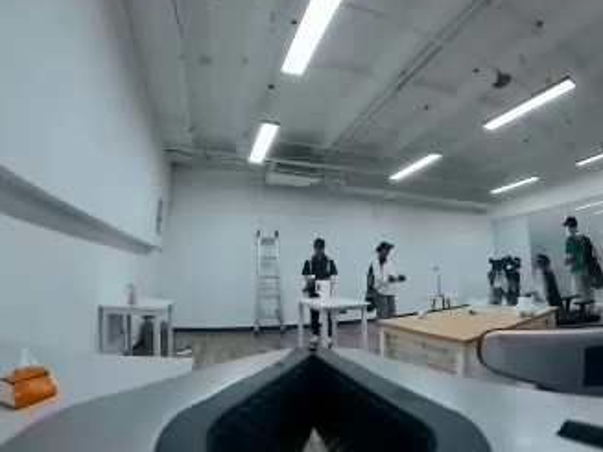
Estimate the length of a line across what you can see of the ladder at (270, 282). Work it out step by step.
Real span: about 158.8 cm
Edges: (270, 237), (270, 320)
Span in the image = 320 - 237 = 83 px
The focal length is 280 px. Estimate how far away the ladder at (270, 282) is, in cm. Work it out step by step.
Distance = focal length * real span / span in the image = 280 * 158.8 / 83 = 535.7 cm
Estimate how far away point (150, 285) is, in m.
3.805
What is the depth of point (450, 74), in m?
3.202
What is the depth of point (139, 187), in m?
2.954
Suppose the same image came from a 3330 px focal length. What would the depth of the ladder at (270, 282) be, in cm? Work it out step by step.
Distance = focal length * real span / span in the image = 3330 * 158.8 / 83 = 6371.1 cm
